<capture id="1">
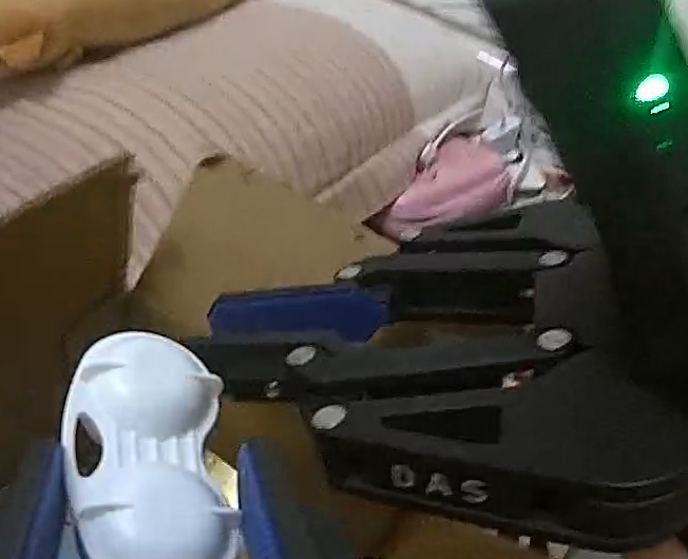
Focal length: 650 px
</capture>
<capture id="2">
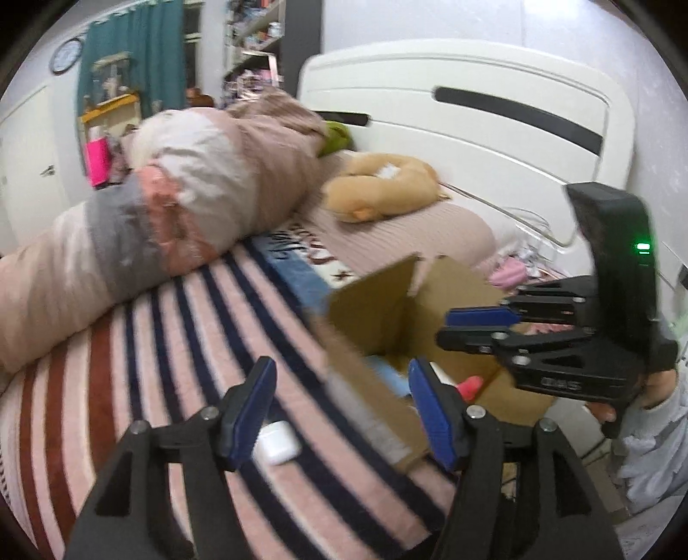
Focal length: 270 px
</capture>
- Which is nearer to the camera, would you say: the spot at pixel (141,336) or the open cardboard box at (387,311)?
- The open cardboard box at (387,311)
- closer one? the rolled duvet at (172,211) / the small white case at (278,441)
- The small white case
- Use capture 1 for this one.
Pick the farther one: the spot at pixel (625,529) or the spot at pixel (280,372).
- The spot at pixel (280,372)
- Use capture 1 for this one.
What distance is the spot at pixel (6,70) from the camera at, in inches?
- Roughly 15.7in
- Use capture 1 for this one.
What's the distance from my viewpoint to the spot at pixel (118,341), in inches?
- Roughly 5.2in
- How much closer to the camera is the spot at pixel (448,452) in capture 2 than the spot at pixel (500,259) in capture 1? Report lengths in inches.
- 4.5in
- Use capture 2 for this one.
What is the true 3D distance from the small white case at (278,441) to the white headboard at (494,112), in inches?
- Roughly 34.0in
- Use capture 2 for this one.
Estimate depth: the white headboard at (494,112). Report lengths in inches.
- Roughly 20.0in
